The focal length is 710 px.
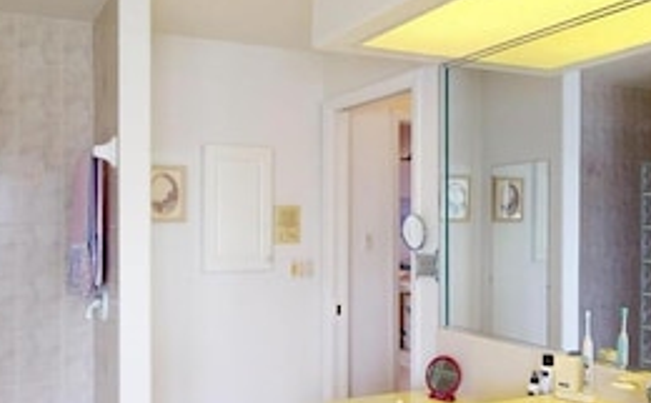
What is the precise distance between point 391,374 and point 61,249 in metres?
2.10

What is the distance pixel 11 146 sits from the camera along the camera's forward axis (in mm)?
3391

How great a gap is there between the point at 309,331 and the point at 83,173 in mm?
1565

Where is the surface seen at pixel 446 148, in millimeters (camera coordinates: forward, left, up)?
(2956, -515, 217)

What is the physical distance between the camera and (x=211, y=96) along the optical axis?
150 inches

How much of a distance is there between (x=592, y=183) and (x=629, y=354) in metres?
0.55

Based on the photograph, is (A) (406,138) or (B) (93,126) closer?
(B) (93,126)

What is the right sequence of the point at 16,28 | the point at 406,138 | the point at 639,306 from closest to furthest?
the point at 639,306 < the point at 16,28 < the point at 406,138

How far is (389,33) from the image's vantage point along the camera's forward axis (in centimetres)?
242

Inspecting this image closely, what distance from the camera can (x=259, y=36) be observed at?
372cm

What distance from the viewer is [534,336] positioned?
2.51 m

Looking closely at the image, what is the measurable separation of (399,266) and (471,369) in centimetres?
194

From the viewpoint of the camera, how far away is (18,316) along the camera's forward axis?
11.1ft

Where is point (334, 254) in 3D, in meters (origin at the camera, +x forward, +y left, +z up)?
(4.01, -0.06, -0.30)

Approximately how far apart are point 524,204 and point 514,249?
0.58ft

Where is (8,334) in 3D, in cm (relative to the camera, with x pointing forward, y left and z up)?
(337, 146, -62)

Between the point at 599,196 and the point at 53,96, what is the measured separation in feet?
8.41

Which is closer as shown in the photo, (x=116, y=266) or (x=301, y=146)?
(x=116, y=266)

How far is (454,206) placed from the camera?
9.62 feet

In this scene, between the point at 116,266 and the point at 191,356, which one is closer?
the point at 116,266

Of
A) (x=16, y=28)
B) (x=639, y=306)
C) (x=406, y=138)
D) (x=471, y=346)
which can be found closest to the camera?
(x=639, y=306)

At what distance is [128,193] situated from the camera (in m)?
2.89

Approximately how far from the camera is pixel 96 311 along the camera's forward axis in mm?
3297
